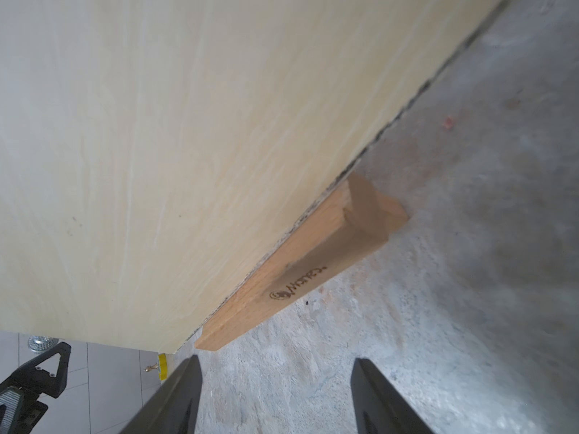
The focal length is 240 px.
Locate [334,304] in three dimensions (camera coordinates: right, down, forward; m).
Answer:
(0.028, 0.053, 0.157)

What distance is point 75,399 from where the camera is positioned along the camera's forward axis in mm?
587

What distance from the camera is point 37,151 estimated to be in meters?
0.075

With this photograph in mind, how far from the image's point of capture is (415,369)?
11.6 centimetres

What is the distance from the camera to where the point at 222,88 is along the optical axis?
6.0cm

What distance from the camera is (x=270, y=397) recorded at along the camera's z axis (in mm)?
224

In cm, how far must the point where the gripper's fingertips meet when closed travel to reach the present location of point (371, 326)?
6.5

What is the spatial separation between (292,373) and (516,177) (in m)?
0.186

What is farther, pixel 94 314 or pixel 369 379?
pixel 94 314

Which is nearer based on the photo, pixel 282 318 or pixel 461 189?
pixel 461 189

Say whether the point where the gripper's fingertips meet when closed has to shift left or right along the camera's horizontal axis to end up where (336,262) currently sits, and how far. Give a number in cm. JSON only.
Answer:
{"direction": "right", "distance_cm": 2.3}

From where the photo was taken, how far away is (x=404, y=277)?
12.0 centimetres

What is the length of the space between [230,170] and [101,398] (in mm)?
879

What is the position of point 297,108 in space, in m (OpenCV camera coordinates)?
(0.002, -0.026, 0.065)

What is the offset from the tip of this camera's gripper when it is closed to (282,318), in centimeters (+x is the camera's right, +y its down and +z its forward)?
(-0.2, 2.7, 11.2)

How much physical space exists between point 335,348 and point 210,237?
0.351ft

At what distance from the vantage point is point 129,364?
2.234 ft

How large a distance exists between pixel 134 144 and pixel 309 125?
2.09 inches

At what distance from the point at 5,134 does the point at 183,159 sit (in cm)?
5.3

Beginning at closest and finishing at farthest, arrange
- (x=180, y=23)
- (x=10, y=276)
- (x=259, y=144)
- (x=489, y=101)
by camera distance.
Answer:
(x=180, y=23) → (x=259, y=144) → (x=489, y=101) → (x=10, y=276)

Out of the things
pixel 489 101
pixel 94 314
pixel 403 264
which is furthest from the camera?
pixel 94 314

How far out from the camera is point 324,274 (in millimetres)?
101

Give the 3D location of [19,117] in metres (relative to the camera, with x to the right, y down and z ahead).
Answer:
(-0.077, -0.026, 0.066)

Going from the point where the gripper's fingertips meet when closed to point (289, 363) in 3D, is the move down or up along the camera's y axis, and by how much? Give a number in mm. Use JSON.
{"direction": "down", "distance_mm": 60}

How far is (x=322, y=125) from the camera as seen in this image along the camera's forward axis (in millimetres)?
69

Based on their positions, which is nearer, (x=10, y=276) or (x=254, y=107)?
(x=254, y=107)

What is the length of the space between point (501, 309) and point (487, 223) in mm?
30
